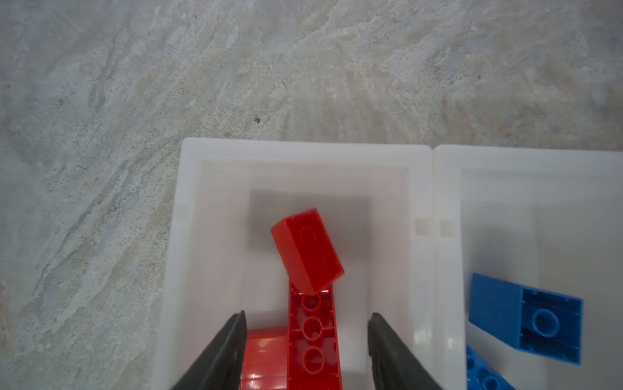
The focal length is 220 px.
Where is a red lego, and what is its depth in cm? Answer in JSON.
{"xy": [306, 249], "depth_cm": 13.3}
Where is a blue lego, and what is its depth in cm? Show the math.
Pixel: (533, 318)
Endpoints: (519, 349), (534, 288)
Size in the image = √((534 − 519)² + (349 − 288)²) = 63 px
Actual size ≈ 3.2 cm
Distance = focal length × actual size ÷ size in the image = 220 × 3.2 ÷ 63 = 11.2 cm
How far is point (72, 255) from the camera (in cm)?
18.8
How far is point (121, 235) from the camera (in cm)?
18.7
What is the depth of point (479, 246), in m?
0.16
